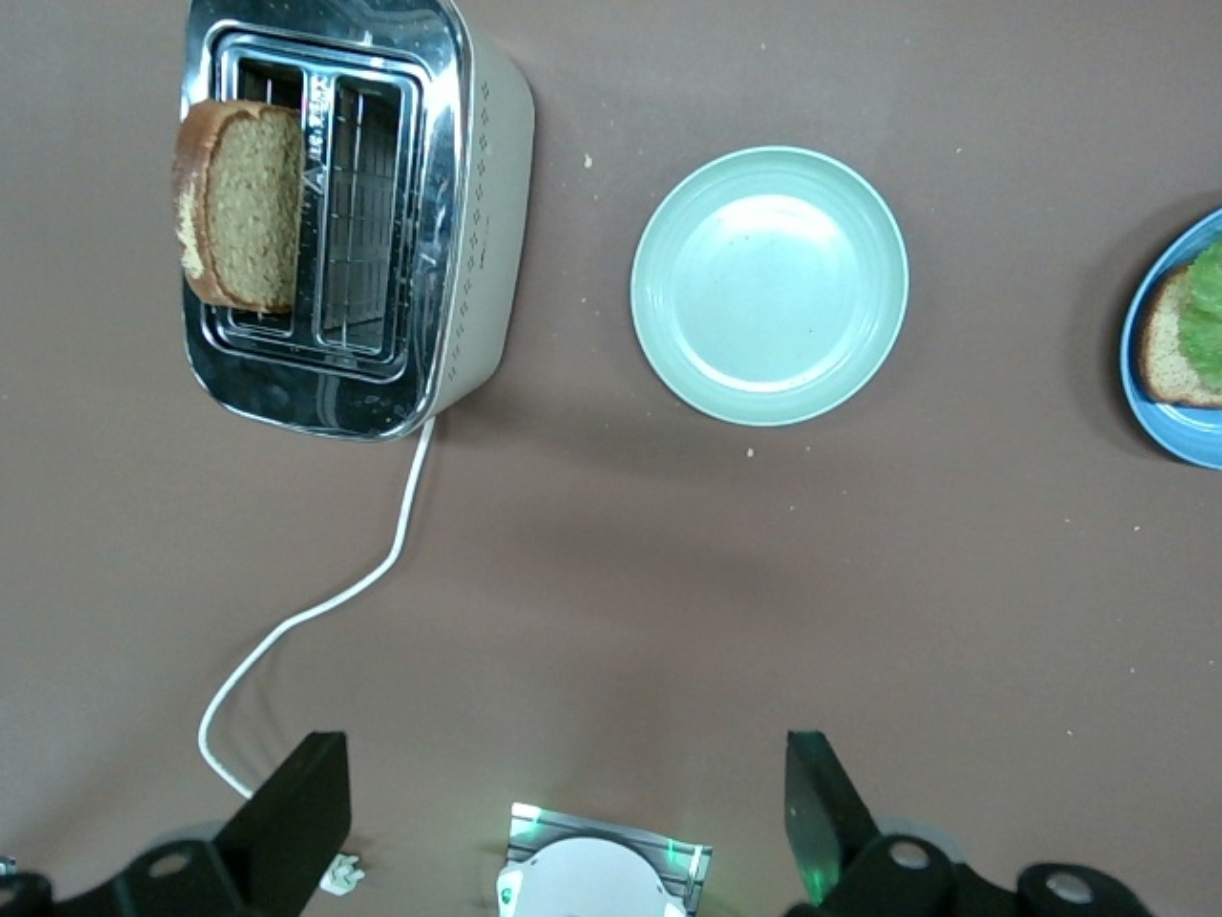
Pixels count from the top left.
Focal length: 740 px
[request] If the toaster were nudged away from the picture's centre line, which way would it travel, left or right?
[reply] left
[request] Suppose the planner flips the frame vertically. Which side, right or left, holds the blue plate @ (1186, 430)?
[reply] right
